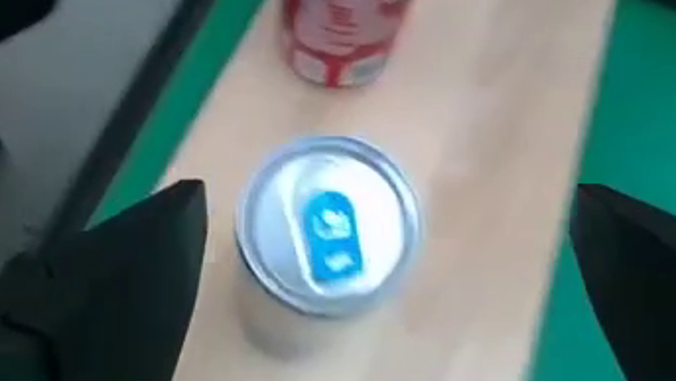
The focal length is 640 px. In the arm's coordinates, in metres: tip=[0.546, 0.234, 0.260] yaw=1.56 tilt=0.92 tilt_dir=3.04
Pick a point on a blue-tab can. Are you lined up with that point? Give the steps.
Blue-tab can: pixel (328, 208)
Where the gripper would land if lowered straight down: (338, 317)
Error right in the image ≈ -0.004 m
Error up in the image ≈ 0.029 m
Image right, in the arm's axes = (cos(yaw), sin(yaw)) = (cos(1.56), sin(1.56)) = (0.011, 1.000)
Image up, in the arm's axes = (-sin(yaw), cos(yaw)) = (-1.000, 0.011)
Move = error right × image right + error up × image up = -0.004 × (0.011, 1.000) + 0.029 × (-1.000, 0.011) = (-0.029, -0.004) m
Goal = tip + move = (0.546, 0.234) + (-0.029, -0.004) = (0.517, 0.230) m
Length of the move = √((-0.029)² + (-0.004)²) = 0.029 m
Lined up (within 0.02 m)? 0.029 ≥ 0.02, so no
